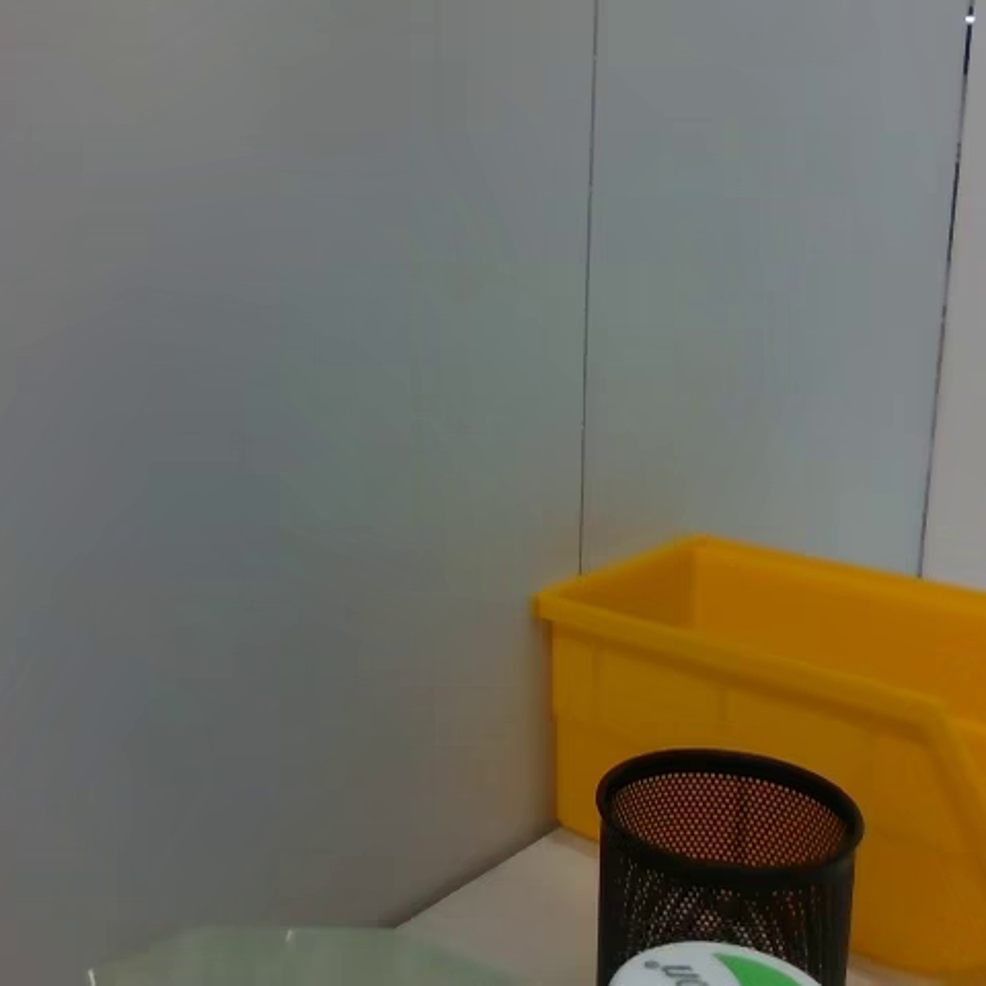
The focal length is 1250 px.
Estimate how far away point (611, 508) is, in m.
0.602
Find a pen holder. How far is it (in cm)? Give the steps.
Position in the image: (732, 871)
Edge pixels: (600, 867), (853, 867)
Apparent size = 853 - 600 = 253 px
Physical size ≈ 7.6 cm
Depth = focal length · physical size / apparent size = 1250 · 7.6 / 253 = 37.5 cm
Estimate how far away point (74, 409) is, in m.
0.381
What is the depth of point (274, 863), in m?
0.474
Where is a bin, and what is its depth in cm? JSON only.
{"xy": [740, 658], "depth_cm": 49.6}
